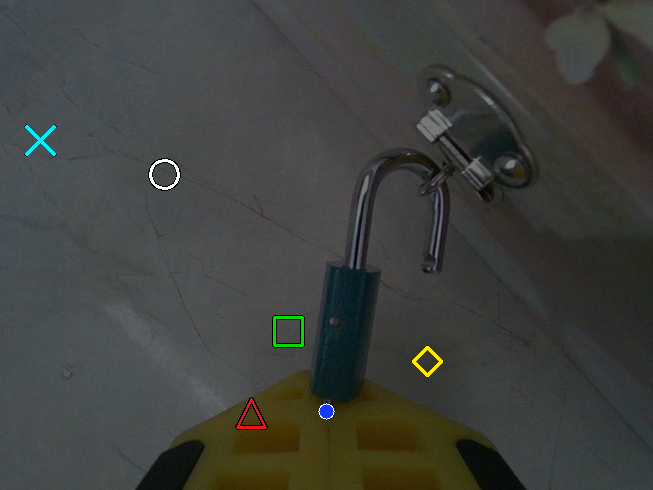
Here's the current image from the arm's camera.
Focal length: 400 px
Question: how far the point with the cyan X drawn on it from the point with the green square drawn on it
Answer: Around 12.3cm

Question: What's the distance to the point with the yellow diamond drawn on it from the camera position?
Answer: Around 12.9cm

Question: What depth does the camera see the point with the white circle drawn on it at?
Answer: Around 14.8cm

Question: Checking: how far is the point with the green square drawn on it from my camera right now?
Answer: Around 13.7cm

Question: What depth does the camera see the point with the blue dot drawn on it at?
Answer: Around 7.4cm

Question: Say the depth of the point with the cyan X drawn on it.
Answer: Around 15.7cm

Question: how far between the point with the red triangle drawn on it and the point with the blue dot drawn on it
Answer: Around 1.4cm

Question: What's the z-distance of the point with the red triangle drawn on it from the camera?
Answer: Around 7.3cm

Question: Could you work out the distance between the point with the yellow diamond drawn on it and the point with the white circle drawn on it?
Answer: Around 11.4cm

